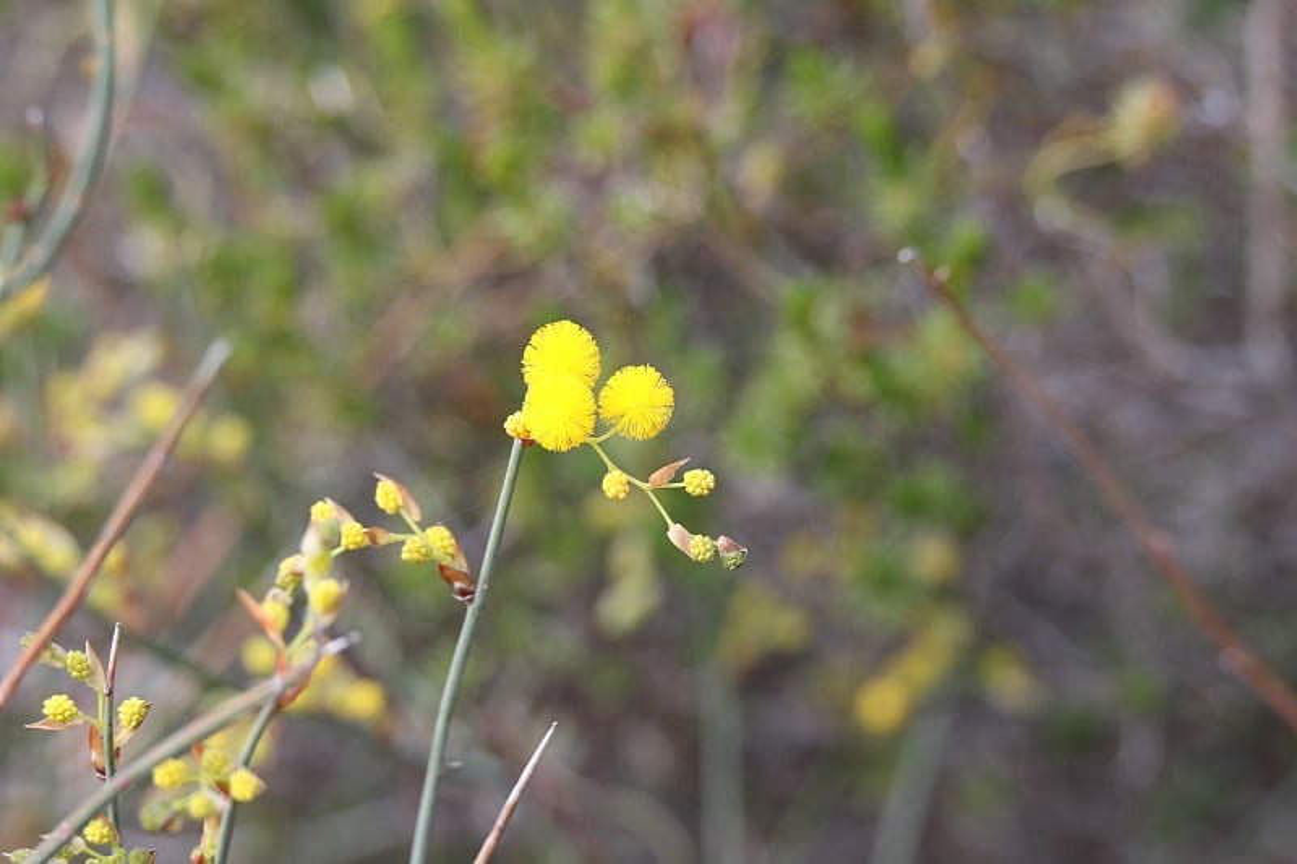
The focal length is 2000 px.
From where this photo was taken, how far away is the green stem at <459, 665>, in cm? approximately 19.9 centimeters
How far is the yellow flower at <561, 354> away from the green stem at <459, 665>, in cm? approximately 3.3 centimeters
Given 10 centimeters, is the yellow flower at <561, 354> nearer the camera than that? no
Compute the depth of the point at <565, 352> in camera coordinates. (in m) approximately 0.198 meters
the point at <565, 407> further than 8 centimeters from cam yes
